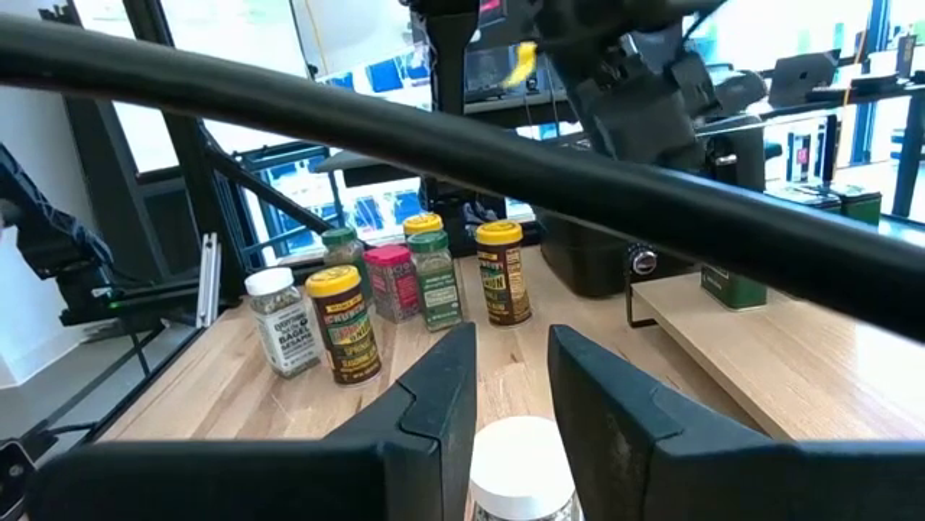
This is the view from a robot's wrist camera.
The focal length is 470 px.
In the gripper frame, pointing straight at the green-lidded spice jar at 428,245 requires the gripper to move down.
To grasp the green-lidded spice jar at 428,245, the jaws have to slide left.
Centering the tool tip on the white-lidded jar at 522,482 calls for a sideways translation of 0.008 m right.
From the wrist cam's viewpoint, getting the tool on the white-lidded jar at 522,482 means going down.
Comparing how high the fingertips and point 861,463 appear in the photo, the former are higher.
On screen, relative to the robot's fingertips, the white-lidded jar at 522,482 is lower.
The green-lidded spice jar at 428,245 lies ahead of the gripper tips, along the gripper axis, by 0.383 m.
